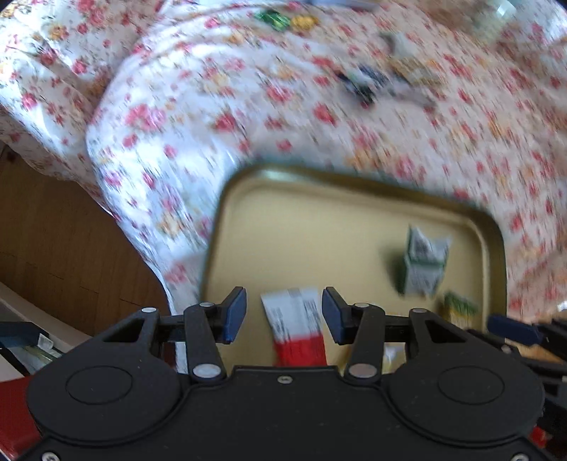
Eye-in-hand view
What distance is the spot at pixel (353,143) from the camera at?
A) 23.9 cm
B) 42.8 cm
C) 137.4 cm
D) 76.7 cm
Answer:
A
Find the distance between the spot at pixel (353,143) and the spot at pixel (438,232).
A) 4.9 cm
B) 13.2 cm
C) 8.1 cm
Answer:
B
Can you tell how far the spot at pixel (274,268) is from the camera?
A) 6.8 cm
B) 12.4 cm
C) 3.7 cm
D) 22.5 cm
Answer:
D
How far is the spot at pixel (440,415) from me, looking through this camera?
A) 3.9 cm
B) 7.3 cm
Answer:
A
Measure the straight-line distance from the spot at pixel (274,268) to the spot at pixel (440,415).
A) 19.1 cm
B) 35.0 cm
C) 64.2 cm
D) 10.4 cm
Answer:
A
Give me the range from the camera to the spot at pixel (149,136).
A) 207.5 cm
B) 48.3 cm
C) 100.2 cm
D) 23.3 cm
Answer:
D
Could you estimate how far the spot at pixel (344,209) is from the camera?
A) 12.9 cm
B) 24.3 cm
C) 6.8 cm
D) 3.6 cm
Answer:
B
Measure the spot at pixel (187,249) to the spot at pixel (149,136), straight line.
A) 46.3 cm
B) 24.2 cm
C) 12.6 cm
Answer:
C
